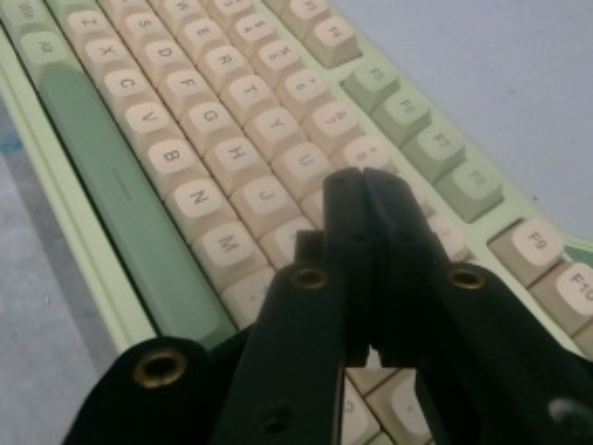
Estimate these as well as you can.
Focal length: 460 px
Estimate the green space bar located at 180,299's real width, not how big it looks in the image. I'd say 1.7 cm.
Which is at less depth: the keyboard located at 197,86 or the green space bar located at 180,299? That would be the green space bar.
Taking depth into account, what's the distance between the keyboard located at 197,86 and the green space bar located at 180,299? Just about 8.2 cm.
